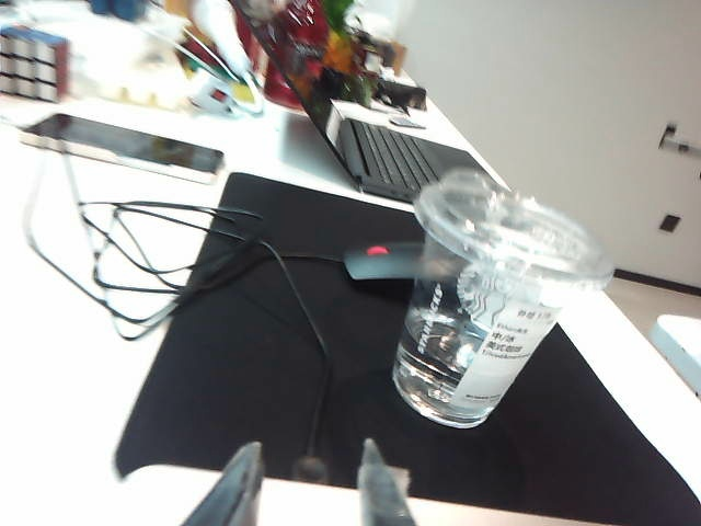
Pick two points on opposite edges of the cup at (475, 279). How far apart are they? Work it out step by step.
True span ≈ 11.9 cm
Endpoints: (393, 372), (543, 205)
Apparent span = √((543 − 393)² + (372 − 205)²) = 224 px
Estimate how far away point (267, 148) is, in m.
0.591
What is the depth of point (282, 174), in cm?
53.0
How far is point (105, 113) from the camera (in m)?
0.539
